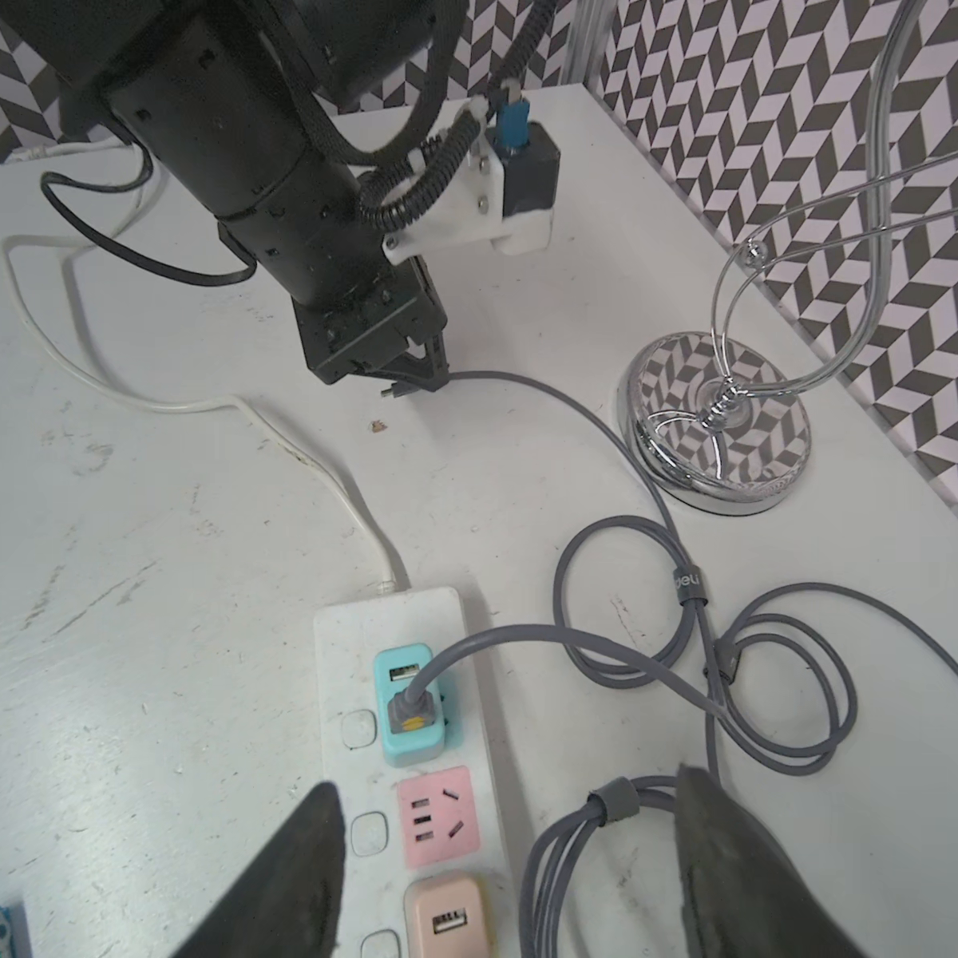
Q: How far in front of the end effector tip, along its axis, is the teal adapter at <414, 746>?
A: 102 millimeters
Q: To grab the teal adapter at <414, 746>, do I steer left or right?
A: left
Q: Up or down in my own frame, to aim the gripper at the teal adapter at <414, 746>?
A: down
